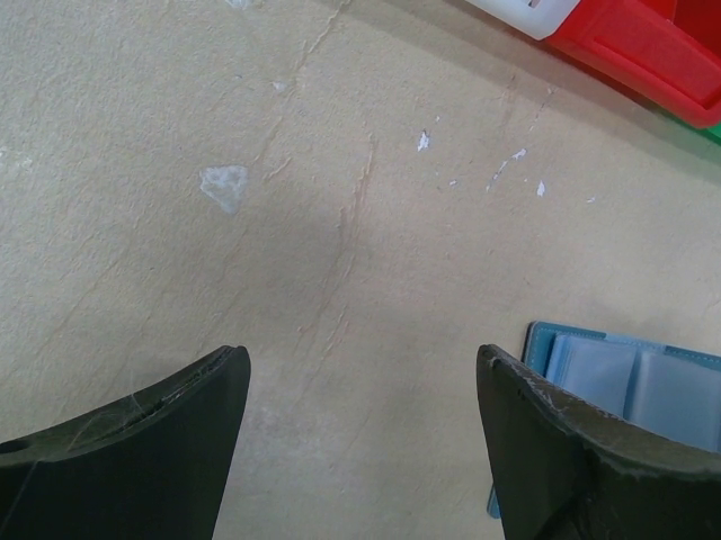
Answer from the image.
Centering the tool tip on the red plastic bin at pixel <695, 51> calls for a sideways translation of 15 centimeters to the right.
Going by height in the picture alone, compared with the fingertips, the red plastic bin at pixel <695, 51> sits higher.
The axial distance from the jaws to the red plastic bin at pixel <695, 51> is 14 centimeters.
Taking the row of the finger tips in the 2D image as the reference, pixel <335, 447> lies below it.
